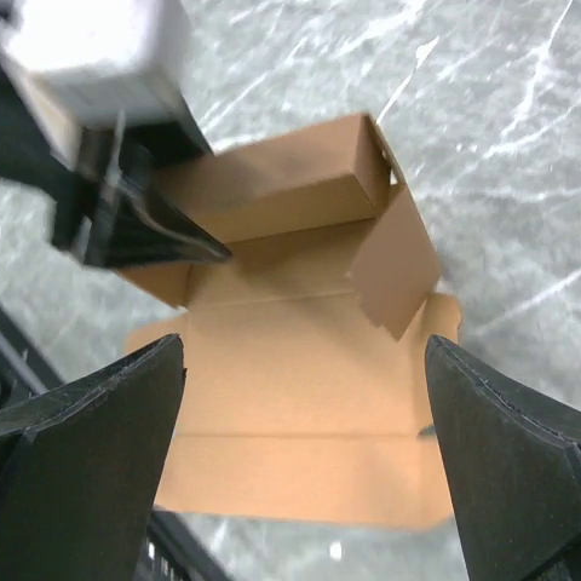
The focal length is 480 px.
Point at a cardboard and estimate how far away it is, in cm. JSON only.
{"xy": [304, 332], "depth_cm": 32.2}
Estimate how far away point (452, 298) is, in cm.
29.5
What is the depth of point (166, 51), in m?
0.151
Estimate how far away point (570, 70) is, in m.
0.341
